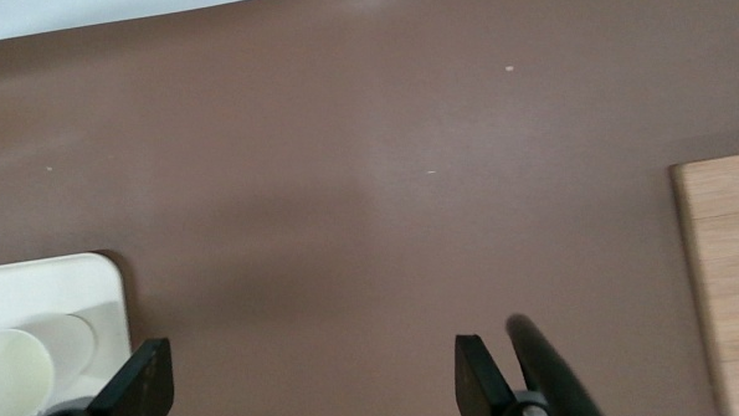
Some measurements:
### What's the left-right and up-down distance between where the gripper is pointing and the cup at [16, 368]? A rough figure will do. Don't use digits.
left: two hundred fifty-eight millimetres / down: one hundred thirty-two millimetres

### Tell me the distance from the viewpoint to the cup at [16, 368]. A rough figure will do. Don't use digits.
three hundred ninety-four millimetres

